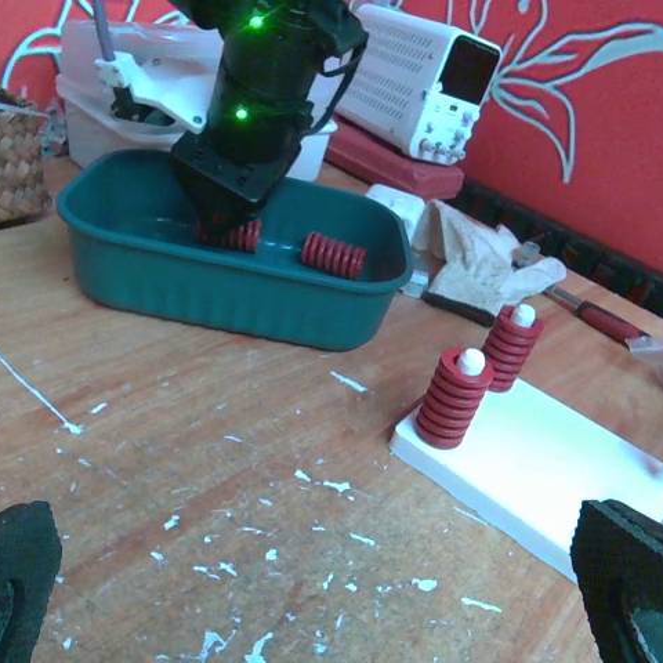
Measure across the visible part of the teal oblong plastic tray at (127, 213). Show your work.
Actual size ≈ 22.1 cm
Edge pixels: (58, 213), (403, 284)
Size in pixels = sqrt((403 - 58)^2 + (284 - 213)^2) = 352 px
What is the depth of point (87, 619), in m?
0.211
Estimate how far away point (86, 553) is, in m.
0.232
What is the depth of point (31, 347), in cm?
32.6
